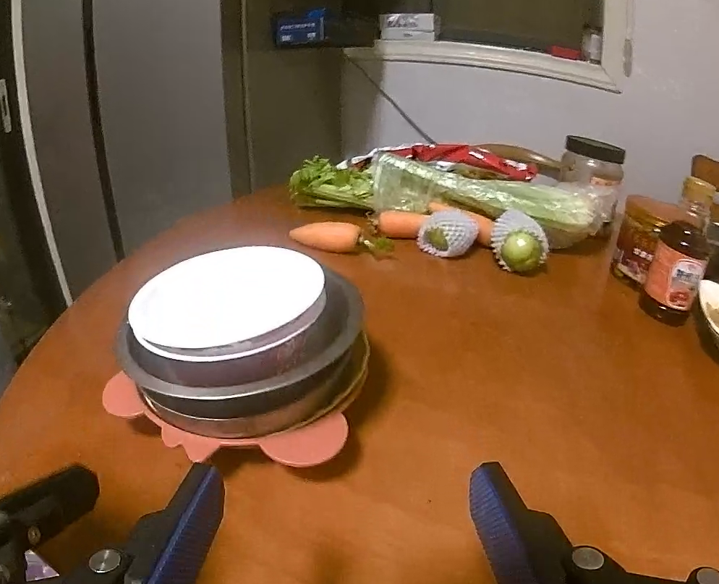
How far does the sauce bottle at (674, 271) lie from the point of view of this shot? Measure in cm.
36.5

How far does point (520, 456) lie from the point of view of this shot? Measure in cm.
24.6

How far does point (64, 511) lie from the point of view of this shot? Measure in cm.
11.1

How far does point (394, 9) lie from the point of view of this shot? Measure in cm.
133.6

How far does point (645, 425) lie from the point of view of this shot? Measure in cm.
26.5

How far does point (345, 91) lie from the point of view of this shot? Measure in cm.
146.9

